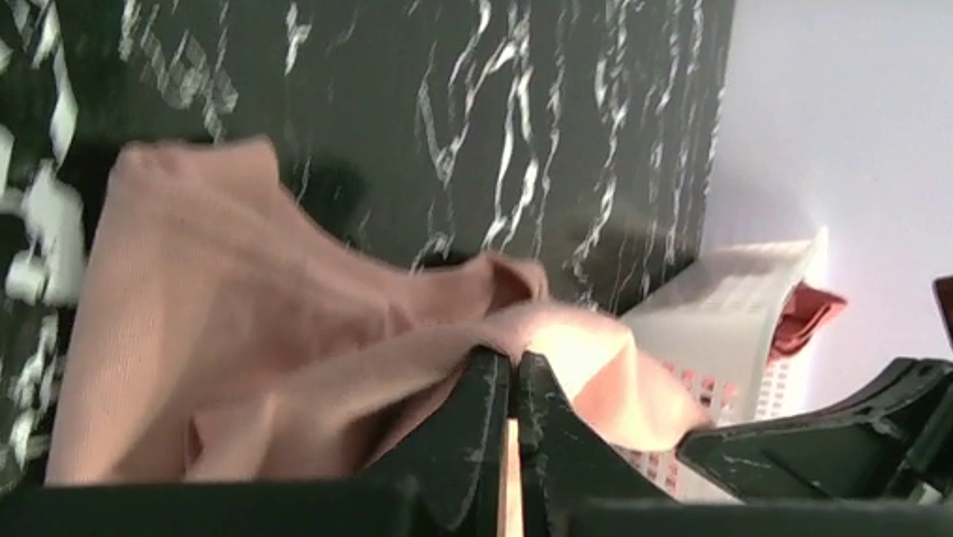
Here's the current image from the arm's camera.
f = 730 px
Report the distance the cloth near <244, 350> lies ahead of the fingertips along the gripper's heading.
2.6 centimeters
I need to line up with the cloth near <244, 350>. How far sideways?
left by 7.2 centimeters
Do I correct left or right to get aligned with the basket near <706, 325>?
right
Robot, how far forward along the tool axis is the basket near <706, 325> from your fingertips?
17.8 centimeters
